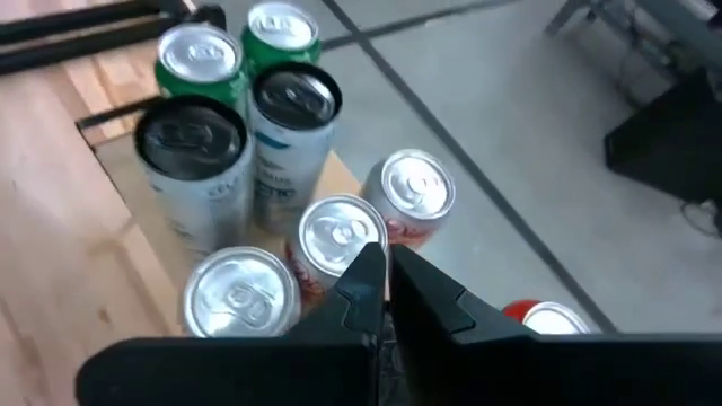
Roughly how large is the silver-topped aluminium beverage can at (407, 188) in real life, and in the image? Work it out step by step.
True size: about 6.1 cm
Edge pixels: (388, 157), (434, 232)
Apparent size = sqrt((434 - 388)^2 + (232 - 157)^2) = 88 px
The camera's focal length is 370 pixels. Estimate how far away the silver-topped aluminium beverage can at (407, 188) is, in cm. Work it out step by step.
Distance = focal length * true size / apparent size = 370 * 6.1 / 88 = 25.6 cm
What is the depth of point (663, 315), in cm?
165.1
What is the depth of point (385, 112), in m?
1.788
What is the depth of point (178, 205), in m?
0.192
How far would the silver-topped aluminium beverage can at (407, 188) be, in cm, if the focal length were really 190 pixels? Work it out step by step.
Distance = focal length * true size / apparent size = 190 * 6.1 / 88 = 13.2 cm
